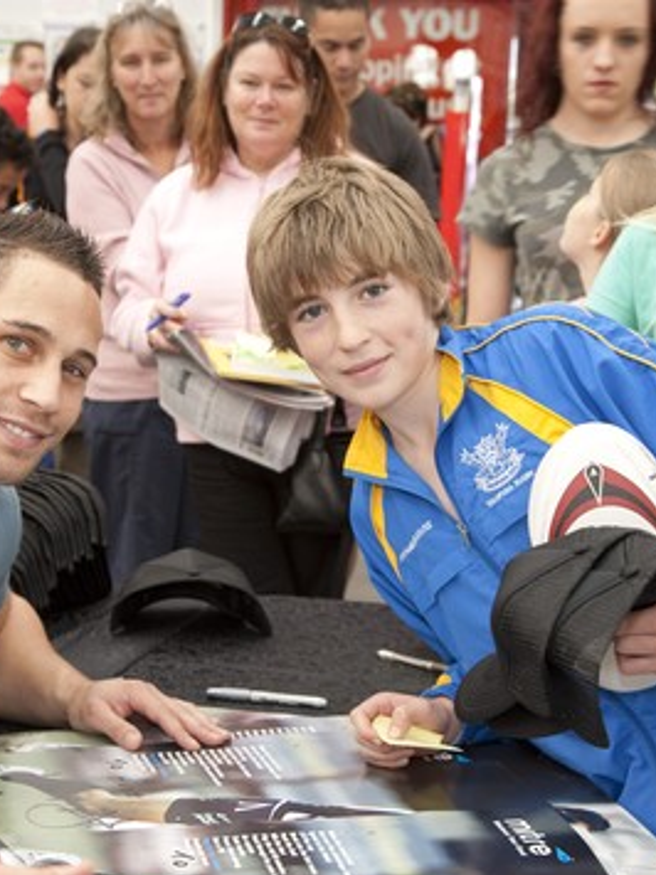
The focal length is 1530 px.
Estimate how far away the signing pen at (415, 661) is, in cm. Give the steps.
Edge pixels: (375, 652), (445, 669)
Real size parallel to the image plane ≈ 8.8 cm
Apparent size = √((445 - 375)² + (669 - 652)²) = 72 px
Depth = focal length × real size / apparent size = 1530 × 8.8 / 72 = 187.0 cm
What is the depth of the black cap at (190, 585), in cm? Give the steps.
Edge pixels: (110, 616), (270, 620)
Real size parallel to the image plane ≈ 20.7 cm
Apparent size = √((270 - 110)² + (620 - 616)²) = 160 px
Depth = focal length × real size / apparent size = 1530 × 20.7 / 160 = 197.9 cm
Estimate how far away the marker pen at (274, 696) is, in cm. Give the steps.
Edge pixels: (205, 692), (328, 703)
Real size parallel to the image plane ≈ 13.7 cm
Apparent size = √((328 - 205)² + (703 - 692)²) = 123 px
Depth = focal length × real size / apparent size = 1530 × 13.7 / 123 = 170.4 cm
